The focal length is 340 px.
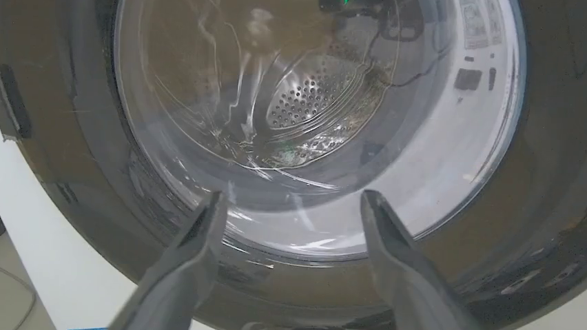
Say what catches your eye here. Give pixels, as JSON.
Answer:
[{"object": "perforated steel drum", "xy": [309, 89]}]

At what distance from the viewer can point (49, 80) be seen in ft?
0.893

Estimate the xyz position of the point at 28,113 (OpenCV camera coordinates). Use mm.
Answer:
(-218, -42, 274)

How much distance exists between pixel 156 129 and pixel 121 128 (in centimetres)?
3.3

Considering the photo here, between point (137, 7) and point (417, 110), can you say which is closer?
point (137, 7)

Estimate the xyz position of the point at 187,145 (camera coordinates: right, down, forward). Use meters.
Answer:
(-0.114, -0.020, 0.364)

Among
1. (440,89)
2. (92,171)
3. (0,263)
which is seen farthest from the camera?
(0,263)

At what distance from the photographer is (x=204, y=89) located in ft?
1.157

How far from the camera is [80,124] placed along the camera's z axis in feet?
0.966

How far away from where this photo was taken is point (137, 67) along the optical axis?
1.023 feet

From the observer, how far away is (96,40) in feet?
0.916

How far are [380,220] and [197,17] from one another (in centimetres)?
29.7

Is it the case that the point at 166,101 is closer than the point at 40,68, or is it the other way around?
the point at 40,68

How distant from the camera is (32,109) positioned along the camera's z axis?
0.275 metres

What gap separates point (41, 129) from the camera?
0.931 ft

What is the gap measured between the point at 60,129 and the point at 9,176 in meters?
0.101

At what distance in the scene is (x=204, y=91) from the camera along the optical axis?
1.161ft

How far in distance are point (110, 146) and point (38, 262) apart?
198mm
